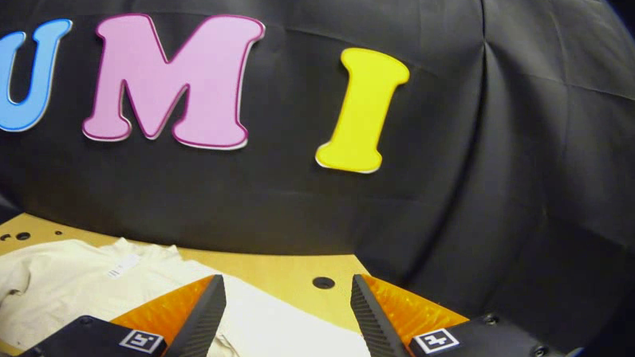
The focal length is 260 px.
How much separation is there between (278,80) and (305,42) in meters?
0.112

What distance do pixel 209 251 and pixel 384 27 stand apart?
2.555 feet

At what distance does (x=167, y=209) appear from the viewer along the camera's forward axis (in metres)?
0.510

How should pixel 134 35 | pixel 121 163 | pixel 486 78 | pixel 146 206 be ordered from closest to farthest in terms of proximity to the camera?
pixel 134 35
pixel 121 163
pixel 146 206
pixel 486 78

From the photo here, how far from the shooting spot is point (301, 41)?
0.451 metres

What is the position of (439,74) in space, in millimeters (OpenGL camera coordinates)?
(342, 309, -582)

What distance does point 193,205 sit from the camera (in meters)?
0.520

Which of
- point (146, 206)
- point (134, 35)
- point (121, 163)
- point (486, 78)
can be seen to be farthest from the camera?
point (486, 78)

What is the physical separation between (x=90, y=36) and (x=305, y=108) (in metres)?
0.517

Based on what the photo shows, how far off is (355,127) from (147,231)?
23.04 inches

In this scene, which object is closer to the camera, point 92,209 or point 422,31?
point 92,209

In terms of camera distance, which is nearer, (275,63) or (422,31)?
(275,63)

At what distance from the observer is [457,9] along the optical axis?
53.7 cm

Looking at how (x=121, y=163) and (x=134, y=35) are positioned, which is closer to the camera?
(x=134, y=35)

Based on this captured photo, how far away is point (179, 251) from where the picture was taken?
22.35 inches

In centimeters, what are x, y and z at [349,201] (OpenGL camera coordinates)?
(7.9, -6.4, -62.5)

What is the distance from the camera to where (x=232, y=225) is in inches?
22.61

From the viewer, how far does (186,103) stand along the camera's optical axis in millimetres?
415

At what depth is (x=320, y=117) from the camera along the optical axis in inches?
20.49

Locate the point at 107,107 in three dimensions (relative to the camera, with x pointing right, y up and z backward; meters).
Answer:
(-0.404, 0.157, -0.352)

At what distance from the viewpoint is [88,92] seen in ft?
1.084

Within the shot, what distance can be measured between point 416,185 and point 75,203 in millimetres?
926

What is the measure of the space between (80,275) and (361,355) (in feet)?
1.880
